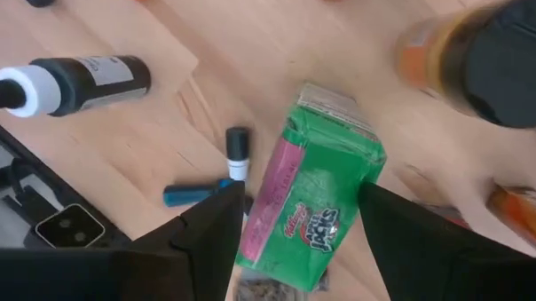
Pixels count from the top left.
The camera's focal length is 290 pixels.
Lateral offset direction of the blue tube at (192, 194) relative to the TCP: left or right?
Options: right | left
left
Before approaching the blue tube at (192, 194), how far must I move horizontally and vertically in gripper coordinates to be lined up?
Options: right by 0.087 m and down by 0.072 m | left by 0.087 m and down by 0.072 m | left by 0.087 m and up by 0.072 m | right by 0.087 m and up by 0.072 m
left by 0.087 m and down by 0.072 m
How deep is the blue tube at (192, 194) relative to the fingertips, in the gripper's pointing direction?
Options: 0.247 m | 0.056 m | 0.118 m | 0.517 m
0.118 m
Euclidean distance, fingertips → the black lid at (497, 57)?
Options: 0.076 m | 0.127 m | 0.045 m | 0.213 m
0.076 m
